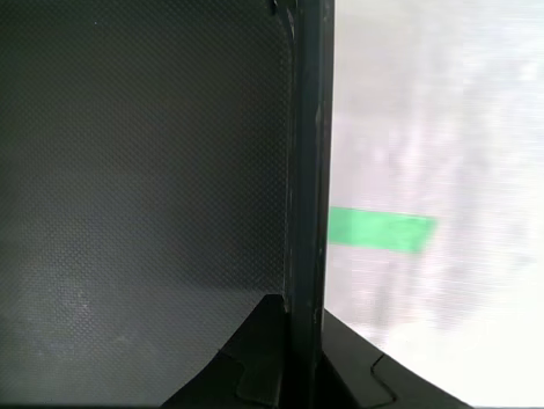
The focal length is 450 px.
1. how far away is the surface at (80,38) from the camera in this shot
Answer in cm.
The camera is 16.1 cm from the surface at (80,38).
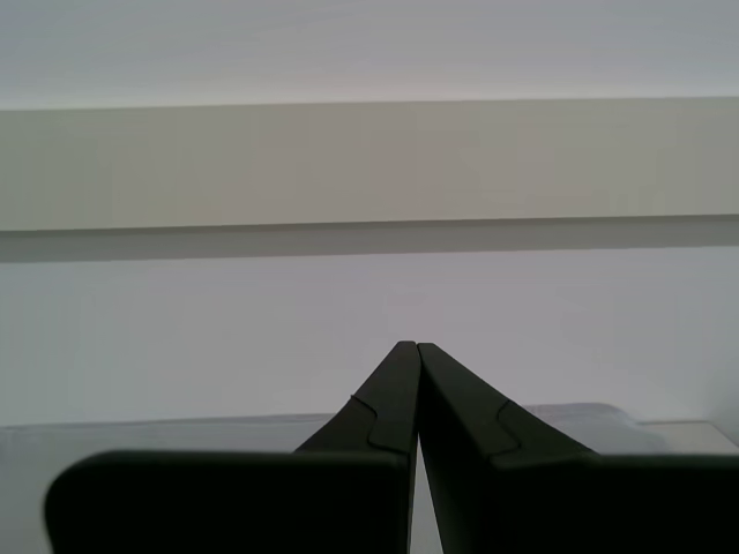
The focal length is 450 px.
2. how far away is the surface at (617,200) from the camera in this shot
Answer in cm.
The camera is 47.1 cm from the surface at (617,200).
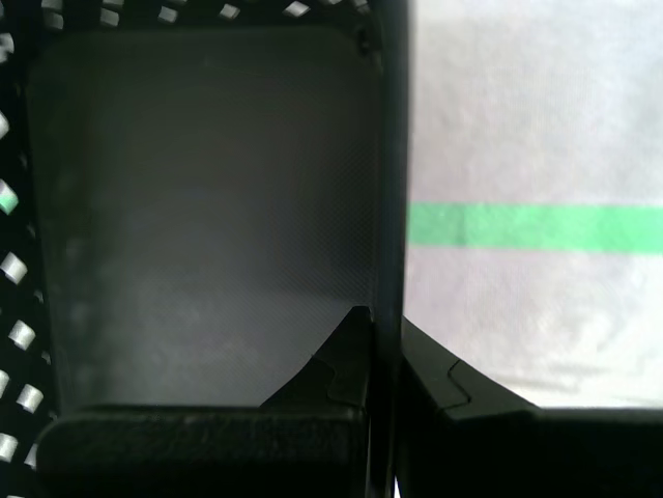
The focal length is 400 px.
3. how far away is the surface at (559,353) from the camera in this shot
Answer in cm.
The camera is 17.7 cm from the surface at (559,353).
